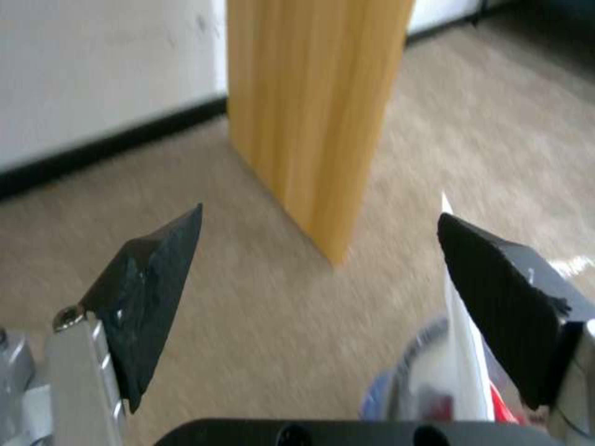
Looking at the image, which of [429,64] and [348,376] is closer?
[348,376]

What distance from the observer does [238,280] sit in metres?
0.589

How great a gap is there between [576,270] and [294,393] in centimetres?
73.1

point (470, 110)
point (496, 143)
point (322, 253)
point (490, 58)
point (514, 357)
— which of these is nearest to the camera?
point (514, 357)

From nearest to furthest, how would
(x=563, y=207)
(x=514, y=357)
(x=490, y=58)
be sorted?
(x=514, y=357), (x=563, y=207), (x=490, y=58)

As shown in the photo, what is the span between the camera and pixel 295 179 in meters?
0.644

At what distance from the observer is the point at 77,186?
666 millimetres

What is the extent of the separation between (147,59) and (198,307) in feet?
1.406

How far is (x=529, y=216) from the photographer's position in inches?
32.36

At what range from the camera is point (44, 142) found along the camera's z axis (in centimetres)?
60.3

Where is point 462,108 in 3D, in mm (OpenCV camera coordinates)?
(615, -313, 1124)

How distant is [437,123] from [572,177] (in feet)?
1.405

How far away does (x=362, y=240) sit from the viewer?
0.691 metres

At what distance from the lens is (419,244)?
2.318ft

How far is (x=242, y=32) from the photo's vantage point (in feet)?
2.055

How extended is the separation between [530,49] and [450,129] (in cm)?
104.8

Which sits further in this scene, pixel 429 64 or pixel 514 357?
pixel 429 64

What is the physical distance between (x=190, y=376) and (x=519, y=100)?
56.32 inches

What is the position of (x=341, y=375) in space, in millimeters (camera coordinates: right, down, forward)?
(76, 195, 511)

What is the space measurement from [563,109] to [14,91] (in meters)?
1.763

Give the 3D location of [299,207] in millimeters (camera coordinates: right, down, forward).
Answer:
(6, -22, 665)

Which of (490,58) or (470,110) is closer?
(470,110)

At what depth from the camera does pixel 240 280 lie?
59.0cm
